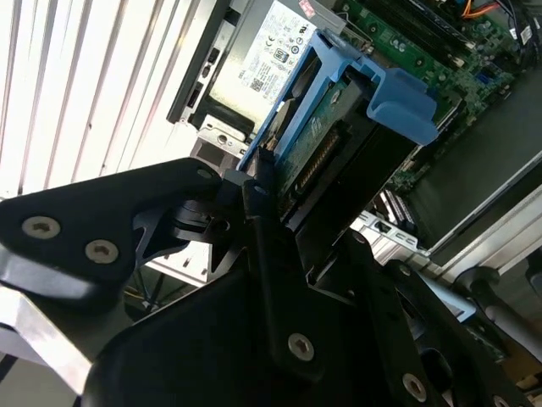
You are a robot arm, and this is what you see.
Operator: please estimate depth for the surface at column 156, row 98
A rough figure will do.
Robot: 49 centimeters
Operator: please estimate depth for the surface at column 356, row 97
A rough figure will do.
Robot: 10 centimeters
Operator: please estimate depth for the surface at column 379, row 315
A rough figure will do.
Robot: 8 centimeters
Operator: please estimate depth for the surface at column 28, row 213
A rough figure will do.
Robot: 7 centimeters
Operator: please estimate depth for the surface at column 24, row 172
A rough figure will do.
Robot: 57 centimeters
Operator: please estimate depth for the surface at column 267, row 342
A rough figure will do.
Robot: 6 centimeters
